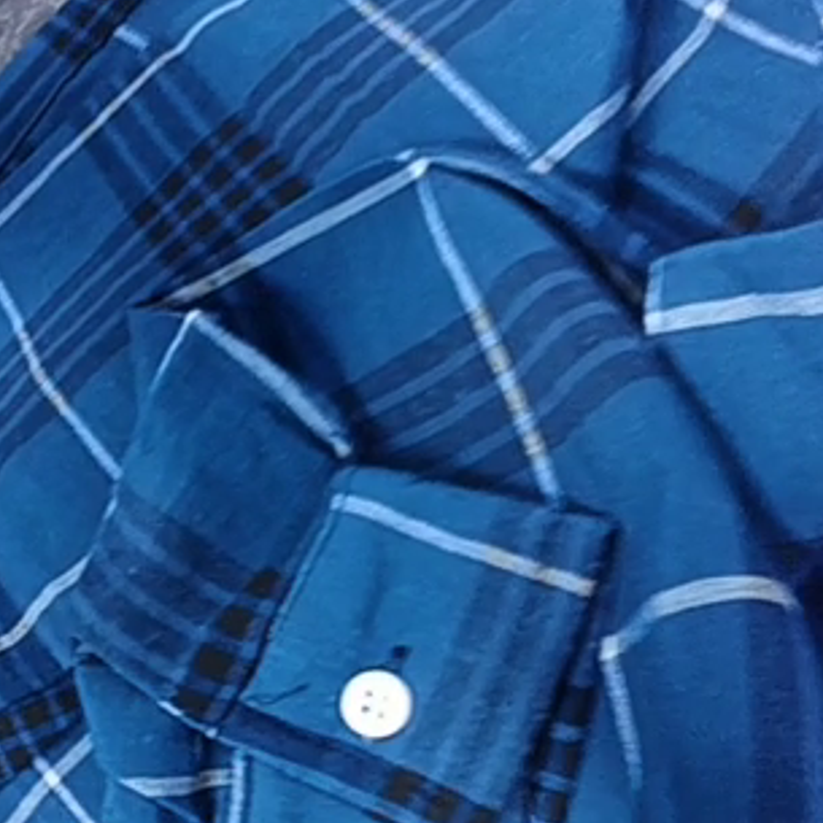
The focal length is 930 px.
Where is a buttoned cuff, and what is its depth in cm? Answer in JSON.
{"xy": [373, 627], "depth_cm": 16.8}
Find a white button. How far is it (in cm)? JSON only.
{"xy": [373, 700], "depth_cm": 16.4}
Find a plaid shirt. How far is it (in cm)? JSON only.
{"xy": [565, 263], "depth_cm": 16.6}
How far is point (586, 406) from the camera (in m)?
0.157
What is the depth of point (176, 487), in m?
0.178
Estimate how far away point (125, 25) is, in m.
0.262
